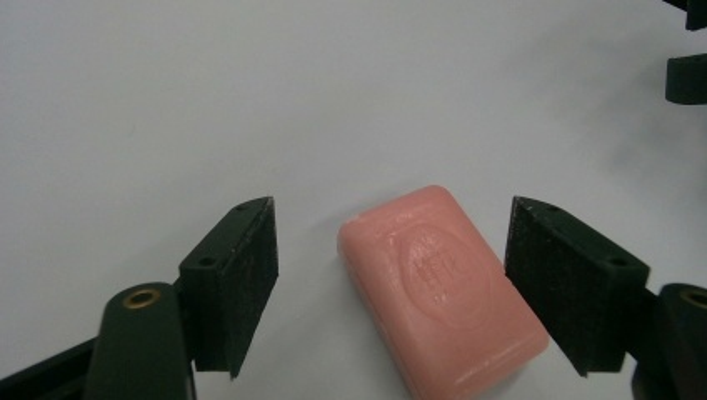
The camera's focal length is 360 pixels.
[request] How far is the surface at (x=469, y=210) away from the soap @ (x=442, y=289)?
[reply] 0.064 meters
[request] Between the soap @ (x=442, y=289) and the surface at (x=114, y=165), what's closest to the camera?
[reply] The soap @ (x=442, y=289)
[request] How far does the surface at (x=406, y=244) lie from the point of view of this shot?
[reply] 0.138 meters
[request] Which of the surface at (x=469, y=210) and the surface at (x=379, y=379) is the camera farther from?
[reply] The surface at (x=469, y=210)
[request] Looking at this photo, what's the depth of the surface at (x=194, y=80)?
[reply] 0.214 meters
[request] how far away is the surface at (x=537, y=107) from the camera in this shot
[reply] 0.225 meters
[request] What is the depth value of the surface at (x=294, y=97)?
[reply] 0.213 meters
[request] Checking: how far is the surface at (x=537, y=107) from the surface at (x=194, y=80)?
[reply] 0.210 meters
